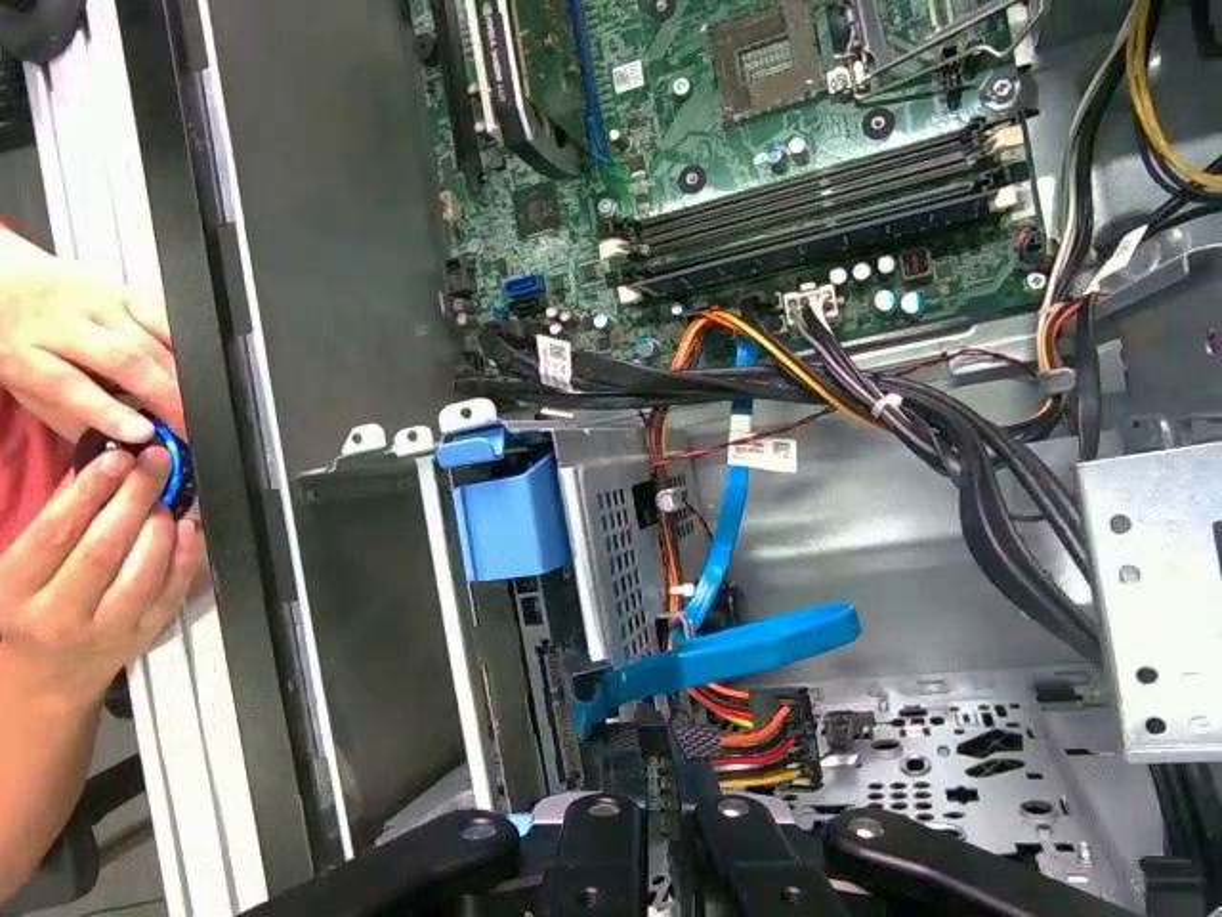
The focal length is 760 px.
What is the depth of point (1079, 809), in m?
0.207
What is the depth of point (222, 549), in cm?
21.1
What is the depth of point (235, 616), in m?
0.211
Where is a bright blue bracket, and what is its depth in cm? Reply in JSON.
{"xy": [770, 644], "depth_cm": 19.5}
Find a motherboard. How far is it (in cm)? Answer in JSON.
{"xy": [655, 161], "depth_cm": 32.3}
